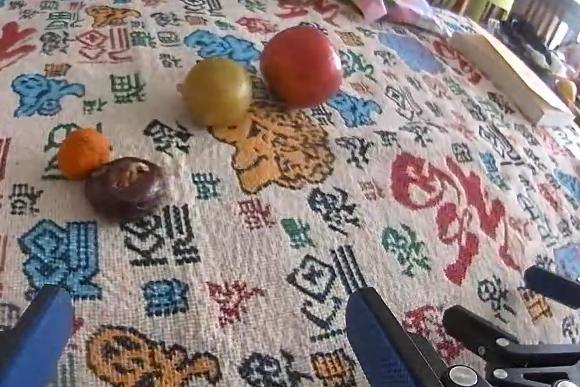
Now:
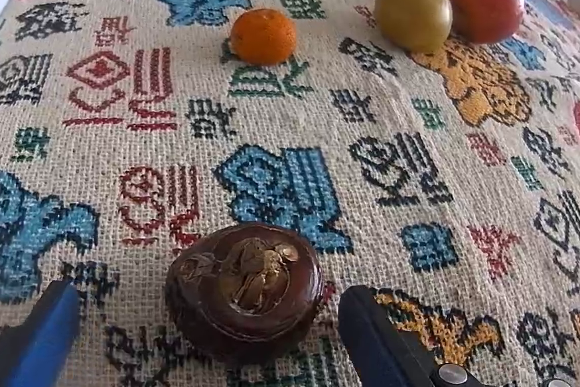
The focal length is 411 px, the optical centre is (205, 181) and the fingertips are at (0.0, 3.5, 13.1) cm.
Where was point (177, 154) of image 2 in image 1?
out of view
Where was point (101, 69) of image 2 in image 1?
out of view
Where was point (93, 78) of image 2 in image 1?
out of view
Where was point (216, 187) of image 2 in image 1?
[18, 251]
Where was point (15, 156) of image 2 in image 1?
out of view
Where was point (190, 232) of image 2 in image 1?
out of view
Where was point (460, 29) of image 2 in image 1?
[278, 96]
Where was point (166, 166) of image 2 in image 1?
out of view
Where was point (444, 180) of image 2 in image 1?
[196, 245]
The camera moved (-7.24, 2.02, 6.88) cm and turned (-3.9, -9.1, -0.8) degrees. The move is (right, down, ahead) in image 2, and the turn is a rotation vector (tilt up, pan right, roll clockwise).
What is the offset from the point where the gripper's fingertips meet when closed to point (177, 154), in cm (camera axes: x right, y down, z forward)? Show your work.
Match in image 1: out of view, so can't triangulate
Estimated depth: about 15.9 cm
Right of the camera = (x - centre x) * depth / focal length = (177 - 205) * 15.9 / 411 = -1.1 cm
Down from the camera = (y - centre y) * depth / focal length = (154 - 181) * 15.9 / 411 = -1.0 cm
From the fingertips = (right, down, depth) - fingertips = (-1.1, -1.0, 15.9) - (0.0, 3.5, 13.1) = (-1.1, -4.5, 2.8) cm
Is that point where the fingertips would close? no
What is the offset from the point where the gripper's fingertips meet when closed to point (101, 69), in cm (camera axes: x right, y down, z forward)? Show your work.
Match in image 1: out of view, so can't triangulate
Estimated depth: about 19.2 cm
Right of the camera: about -5.1 cm
Down from the camera: about -5.5 cm
From the fingertips = (right, down, depth) - fingertips = (-5.1, -5.5, 19.2) - (0.0, 3.5, 13.1) = (-5.1, -9.0, 6.1) cm
Is that point where the fingertips would close? no
